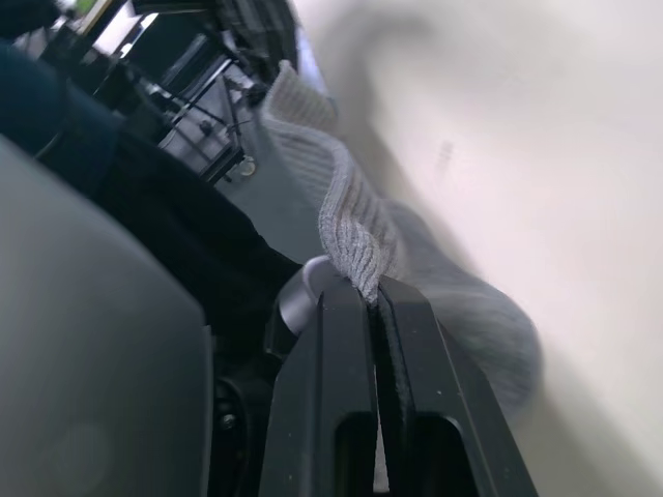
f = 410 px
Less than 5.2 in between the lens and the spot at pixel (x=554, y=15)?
No
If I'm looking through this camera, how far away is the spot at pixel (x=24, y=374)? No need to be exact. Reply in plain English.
The z-distance from the camera to the spot at pixel (x=24, y=374) is 6 in.
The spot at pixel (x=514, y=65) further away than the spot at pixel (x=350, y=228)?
Yes
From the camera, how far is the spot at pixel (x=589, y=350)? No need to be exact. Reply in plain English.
The camera sees the spot at pixel (x=589, y=350) at a depth of 4 in.
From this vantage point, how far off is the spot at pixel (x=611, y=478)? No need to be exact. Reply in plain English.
The spot at pixel (x=611, y=478) has a depth from the camera of 4 in.
